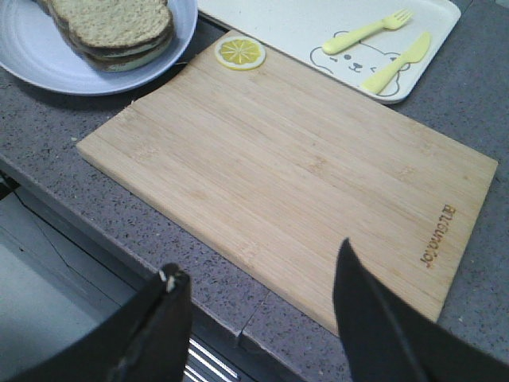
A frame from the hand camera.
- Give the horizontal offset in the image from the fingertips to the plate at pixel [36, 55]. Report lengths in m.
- Left 0.246 meters.
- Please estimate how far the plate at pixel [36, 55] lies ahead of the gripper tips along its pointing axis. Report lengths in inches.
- 14.2 inches.
